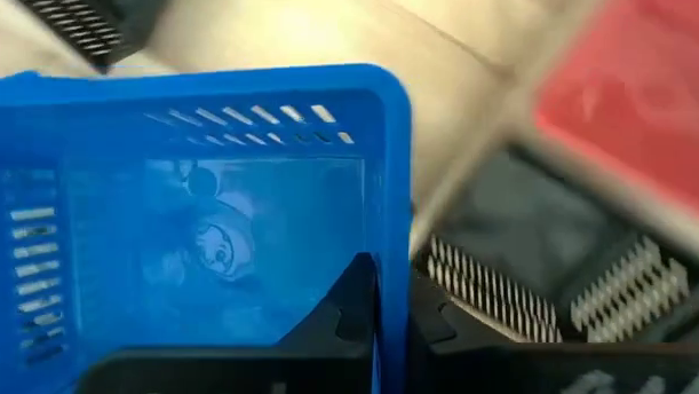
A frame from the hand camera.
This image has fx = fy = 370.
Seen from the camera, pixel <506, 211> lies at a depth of 11.1 inches.
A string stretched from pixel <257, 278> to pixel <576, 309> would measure 10.4 inches.
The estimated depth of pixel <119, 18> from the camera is 12.7 inches.
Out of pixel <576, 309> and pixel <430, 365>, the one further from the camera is pixel <576, 309>.
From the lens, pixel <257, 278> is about 6.2 inches away.
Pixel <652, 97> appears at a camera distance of 10.0 inches.
